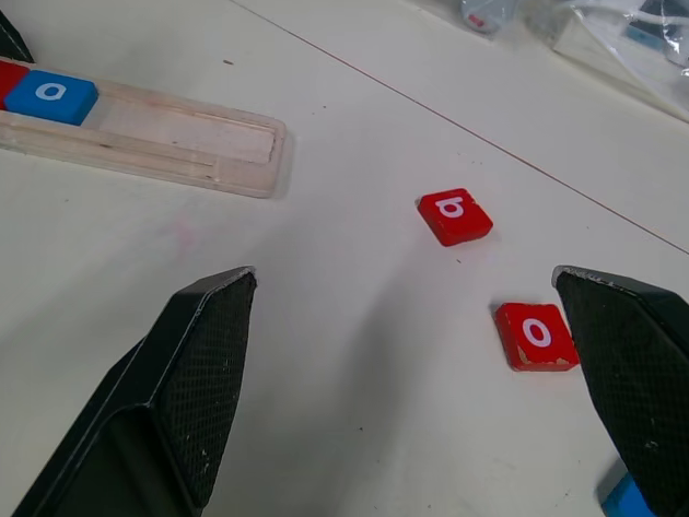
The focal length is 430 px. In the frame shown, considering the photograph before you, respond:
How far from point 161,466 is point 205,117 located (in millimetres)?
222

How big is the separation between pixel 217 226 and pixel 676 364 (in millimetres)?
178

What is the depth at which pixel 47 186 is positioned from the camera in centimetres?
19.0

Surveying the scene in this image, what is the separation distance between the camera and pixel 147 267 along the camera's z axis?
0.586ft

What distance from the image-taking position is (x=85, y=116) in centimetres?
22.0

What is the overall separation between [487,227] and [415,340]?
82mm

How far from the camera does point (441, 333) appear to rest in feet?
0.651

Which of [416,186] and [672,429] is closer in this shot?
[672,429]

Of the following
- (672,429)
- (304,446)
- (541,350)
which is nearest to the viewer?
(672,429)

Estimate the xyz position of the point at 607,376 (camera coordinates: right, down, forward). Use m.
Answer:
(0.051, 0.023, 0.083)

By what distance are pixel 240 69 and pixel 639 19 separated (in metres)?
0.367

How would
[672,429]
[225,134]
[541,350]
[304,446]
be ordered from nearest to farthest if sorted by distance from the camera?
[672,429]
[304,446]
[541,350]
[225,134]

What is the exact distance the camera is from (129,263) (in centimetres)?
17.7

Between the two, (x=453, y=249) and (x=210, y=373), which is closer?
(x=210, y=373)

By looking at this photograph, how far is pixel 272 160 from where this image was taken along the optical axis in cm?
23.9

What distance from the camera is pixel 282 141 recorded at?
25.1cm

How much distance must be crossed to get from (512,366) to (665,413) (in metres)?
0.135

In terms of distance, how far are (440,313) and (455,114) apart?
0.182 m

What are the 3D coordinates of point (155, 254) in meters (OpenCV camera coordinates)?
(-0.081, -0.002, 0.184)

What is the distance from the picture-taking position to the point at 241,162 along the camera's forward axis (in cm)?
23.2

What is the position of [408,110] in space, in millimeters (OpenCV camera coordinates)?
(46, -106, 309)

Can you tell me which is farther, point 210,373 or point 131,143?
point 131,143

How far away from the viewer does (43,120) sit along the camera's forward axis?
0.202 m
